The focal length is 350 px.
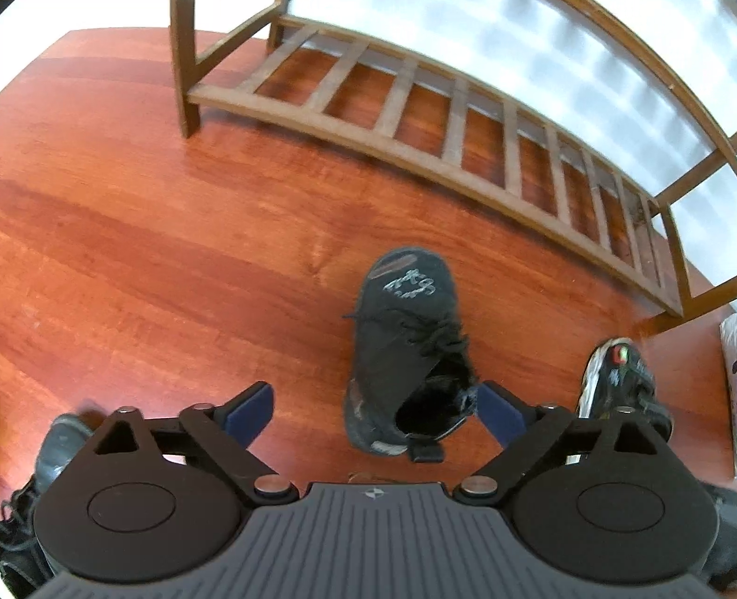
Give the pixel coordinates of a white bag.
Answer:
(735, 368)

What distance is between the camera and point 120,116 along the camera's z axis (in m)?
0.29

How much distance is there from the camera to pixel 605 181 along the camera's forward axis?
45.9 centimetres

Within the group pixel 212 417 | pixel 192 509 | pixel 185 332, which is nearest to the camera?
pixel 192 509

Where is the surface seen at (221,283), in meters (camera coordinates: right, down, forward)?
(-0.116, -0.013, 0.259)

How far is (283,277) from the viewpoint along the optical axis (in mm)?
275

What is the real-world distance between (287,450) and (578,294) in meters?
0.35

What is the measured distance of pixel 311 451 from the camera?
0.23 m

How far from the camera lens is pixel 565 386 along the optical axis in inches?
12.42

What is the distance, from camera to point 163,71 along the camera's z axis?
32.4 centimetres

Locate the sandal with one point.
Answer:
(618, 386)

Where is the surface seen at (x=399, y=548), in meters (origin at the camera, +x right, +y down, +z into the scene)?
(0.005, 0.041, 0.047)

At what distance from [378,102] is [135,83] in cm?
31.8

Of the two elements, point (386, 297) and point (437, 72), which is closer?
point (386, 297)

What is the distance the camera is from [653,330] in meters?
0.40

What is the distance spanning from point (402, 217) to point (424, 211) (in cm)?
2.7

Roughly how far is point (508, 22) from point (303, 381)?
18.06 inches

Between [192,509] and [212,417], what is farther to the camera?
[212,417]

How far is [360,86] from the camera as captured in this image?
39.2 cm
